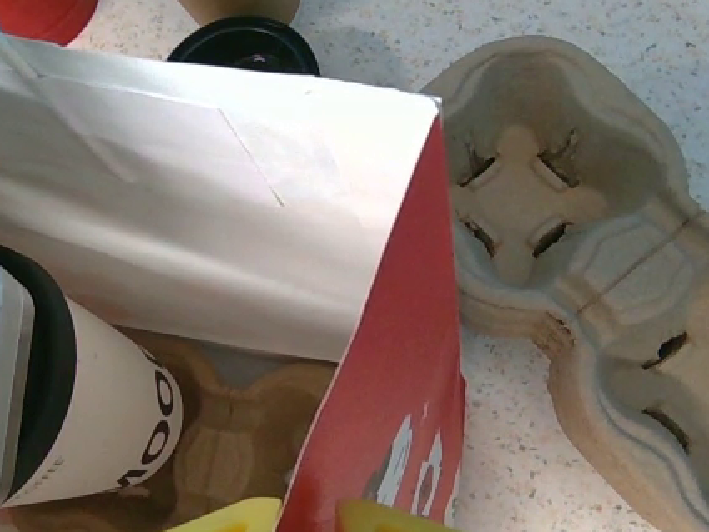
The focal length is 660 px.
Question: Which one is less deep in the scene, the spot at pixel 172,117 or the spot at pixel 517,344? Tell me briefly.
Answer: Closer: the spot at pixel 172,117

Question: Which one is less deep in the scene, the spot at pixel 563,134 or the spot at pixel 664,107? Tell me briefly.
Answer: Closer: the spot at pixel 563,134

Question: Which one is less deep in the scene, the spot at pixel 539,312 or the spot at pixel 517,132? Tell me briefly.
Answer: Closer: the spot at pixel 539,312

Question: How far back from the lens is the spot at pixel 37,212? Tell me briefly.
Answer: 186 millimetres or so.

